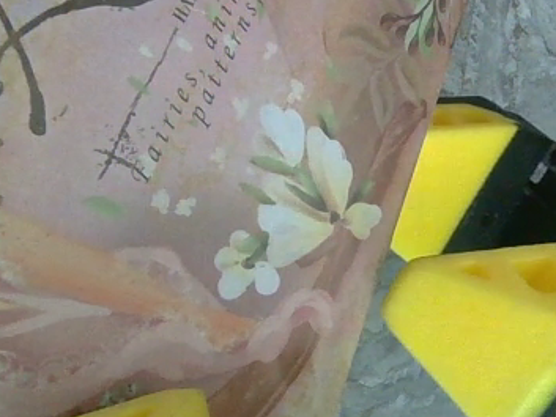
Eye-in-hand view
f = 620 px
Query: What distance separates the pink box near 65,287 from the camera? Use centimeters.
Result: 9.3 centimeters
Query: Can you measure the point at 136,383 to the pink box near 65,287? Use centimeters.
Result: 1.8 centimeters
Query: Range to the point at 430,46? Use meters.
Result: 0.136 meters
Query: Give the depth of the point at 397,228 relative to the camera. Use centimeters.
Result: 18.4 centimeters
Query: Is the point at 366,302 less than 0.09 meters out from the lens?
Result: no
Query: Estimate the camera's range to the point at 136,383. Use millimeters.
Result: 98 millimeters
